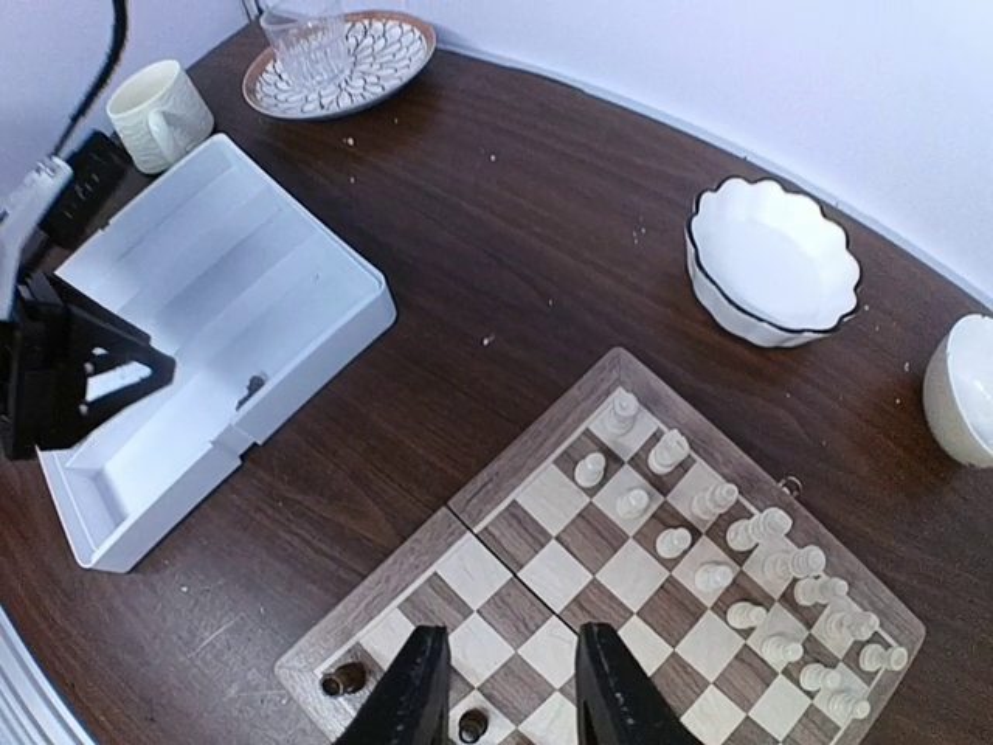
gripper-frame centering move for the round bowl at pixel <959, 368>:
0.35 m to the right / 0.04 m down.
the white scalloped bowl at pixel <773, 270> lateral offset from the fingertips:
0.21 m to the right.
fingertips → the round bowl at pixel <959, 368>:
0.42 m.
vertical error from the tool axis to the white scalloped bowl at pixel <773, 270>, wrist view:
0.01 m up.
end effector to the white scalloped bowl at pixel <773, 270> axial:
0.30 m.
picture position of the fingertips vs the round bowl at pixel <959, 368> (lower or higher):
Lower.
